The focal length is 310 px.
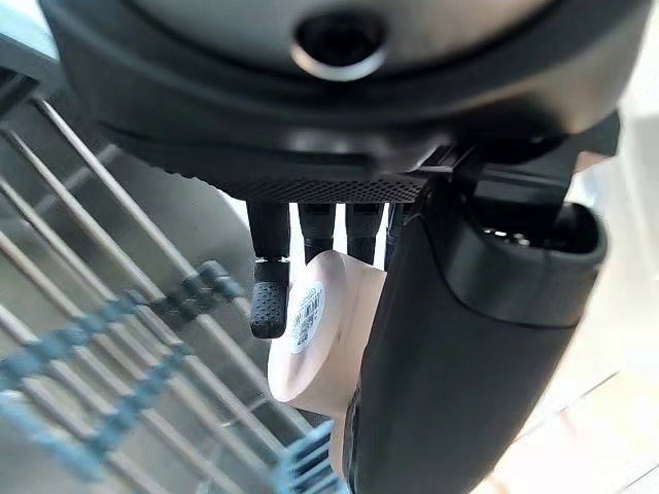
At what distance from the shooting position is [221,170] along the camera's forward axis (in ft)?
0.205

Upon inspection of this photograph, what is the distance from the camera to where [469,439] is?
0.071 m

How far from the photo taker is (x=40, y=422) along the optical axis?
0.144m

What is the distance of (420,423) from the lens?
2.82 inches

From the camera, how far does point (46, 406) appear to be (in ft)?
0.484

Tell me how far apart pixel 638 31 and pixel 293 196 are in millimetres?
79

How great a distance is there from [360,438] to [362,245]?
105 mm

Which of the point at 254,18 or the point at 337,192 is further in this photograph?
the point at 337,192

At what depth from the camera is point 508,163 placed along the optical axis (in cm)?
5.4

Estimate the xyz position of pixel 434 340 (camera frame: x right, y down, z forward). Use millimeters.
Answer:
(18, 16, 62)

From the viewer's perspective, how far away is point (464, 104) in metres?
0.047

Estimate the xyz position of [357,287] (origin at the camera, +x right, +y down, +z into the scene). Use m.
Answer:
(0.005, 0.011, 0.114)

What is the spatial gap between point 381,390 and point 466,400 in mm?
19

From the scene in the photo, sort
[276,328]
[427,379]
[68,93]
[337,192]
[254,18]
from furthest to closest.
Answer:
1. [68,93]
2. [276,328]
3. [337,192]
4. [427,379]
5. [254,18]

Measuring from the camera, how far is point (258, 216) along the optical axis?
142mm

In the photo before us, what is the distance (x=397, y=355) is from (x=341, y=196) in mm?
48

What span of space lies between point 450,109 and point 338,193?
0.155 ft

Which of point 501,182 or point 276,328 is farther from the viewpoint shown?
point 276,328

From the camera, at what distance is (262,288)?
148mm

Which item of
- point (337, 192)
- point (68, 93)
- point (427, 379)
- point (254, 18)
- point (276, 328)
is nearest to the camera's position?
point (254, 18)

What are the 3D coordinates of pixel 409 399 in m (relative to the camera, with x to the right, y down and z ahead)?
(0.015, 0.032, 0.070)

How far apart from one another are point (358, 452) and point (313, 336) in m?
0.043
